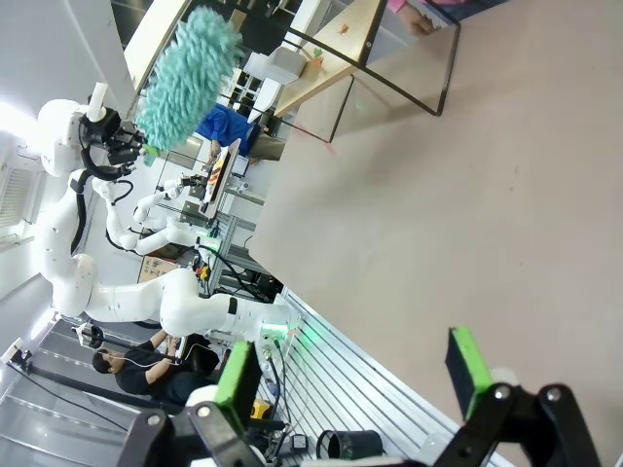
Prompt: camera to the duster seen at [185, 72] distance pls
Use m. Return JSON.
Response: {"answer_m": 0.406}

Prompt: Range to point [271, 322], in m? Return JSON.
Response: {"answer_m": 1.025}

Prompt: Is point [98, 27] less than 2m from the camera? Return JSON.
Response: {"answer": false}

